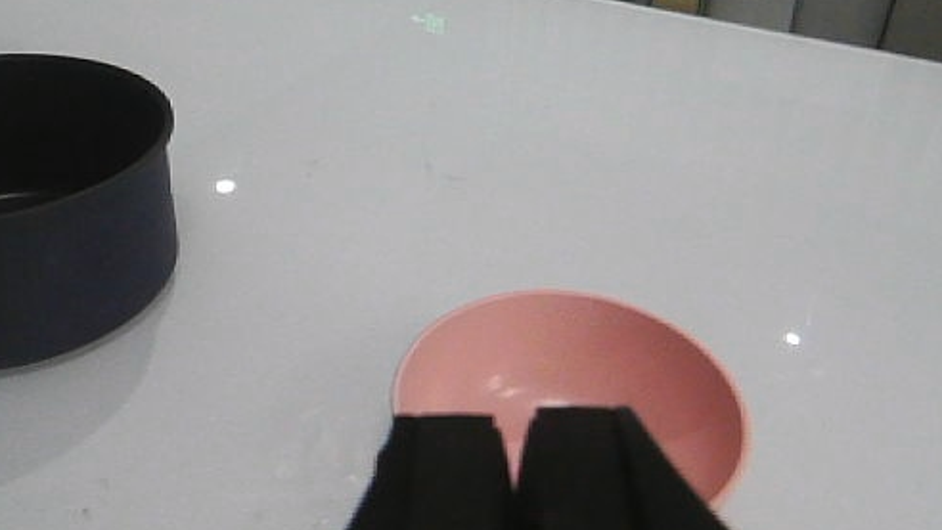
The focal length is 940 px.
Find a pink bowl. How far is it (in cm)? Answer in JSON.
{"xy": [508, 354], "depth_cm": 40.7}
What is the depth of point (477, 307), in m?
0.395
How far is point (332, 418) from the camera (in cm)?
41.5
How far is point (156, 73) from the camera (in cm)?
69.6
